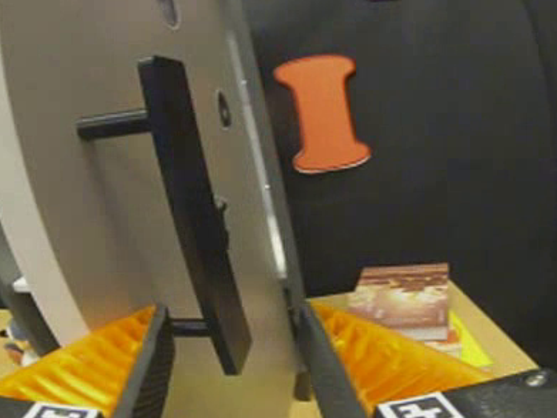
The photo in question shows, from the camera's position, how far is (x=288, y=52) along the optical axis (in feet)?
2.935

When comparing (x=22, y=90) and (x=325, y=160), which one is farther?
(x=325, y=160)

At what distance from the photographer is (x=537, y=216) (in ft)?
3.187

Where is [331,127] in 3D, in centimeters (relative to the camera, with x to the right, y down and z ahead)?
(11.2, -18.8, 92.7)

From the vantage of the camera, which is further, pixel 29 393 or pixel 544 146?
pixel 544 146

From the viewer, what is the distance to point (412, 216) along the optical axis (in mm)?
971

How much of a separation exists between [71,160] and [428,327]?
0.634 metres

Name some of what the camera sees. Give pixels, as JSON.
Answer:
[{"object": "handle", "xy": [191, 210]}]

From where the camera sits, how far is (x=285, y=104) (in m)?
0.919

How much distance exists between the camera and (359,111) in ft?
3.019

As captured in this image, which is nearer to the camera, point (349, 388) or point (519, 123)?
point (349, 388)

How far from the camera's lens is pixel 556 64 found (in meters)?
0.873

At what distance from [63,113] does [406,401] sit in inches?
5.04

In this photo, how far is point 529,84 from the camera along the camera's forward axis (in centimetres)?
90.6

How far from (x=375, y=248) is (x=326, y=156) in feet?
0.843

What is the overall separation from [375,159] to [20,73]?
0.883 metres

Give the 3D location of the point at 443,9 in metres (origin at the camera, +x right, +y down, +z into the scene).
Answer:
(0.383, -0.479, 0.873)

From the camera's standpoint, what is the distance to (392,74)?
2.964ft
